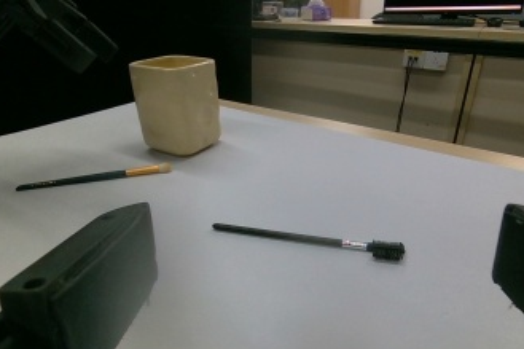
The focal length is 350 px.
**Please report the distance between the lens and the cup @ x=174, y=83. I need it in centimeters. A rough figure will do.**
39

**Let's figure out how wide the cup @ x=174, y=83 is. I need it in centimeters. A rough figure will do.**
10

